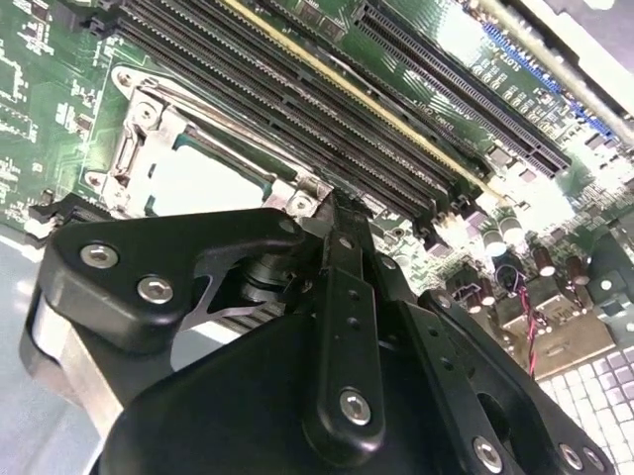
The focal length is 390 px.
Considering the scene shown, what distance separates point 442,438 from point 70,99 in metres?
0.171

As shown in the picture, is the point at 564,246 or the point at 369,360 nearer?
the point at 369,360

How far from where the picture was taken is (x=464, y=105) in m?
0.126

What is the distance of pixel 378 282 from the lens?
0.111 meters

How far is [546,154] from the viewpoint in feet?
0.436

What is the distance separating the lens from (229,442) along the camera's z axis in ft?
0.182

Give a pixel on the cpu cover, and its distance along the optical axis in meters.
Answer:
[135,149], 0.158 meters

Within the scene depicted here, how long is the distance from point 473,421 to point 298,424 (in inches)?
1.24

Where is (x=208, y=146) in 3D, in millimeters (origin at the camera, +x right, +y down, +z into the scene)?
(-42, -35, 156)

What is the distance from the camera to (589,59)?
60mm

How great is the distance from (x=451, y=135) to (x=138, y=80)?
0.116 m

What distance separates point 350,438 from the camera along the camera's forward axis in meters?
0.058

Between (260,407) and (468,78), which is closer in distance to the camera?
(260,407)

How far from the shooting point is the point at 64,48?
14.1 centimetres

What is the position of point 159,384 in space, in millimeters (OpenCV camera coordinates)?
(-24, 23, 60)

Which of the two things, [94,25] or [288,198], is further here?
[288,198]

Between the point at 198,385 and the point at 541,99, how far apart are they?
0.448 feet

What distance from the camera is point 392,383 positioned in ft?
0.263
